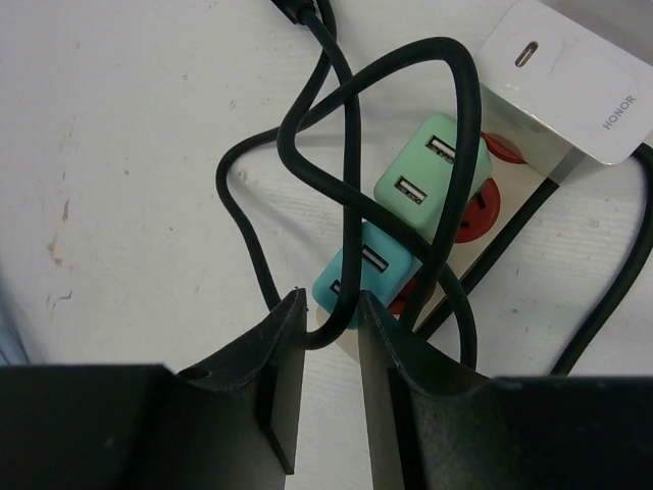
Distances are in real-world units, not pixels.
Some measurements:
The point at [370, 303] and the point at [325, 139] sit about 14 cm from each other.
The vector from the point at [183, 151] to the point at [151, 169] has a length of 3 cm.
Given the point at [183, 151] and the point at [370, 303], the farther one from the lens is the point at [183, 151].
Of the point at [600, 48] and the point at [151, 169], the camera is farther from the point at [151, 169].
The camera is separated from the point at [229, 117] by 26 cm.
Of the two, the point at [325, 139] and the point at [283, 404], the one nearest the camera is the point at [283, 404].
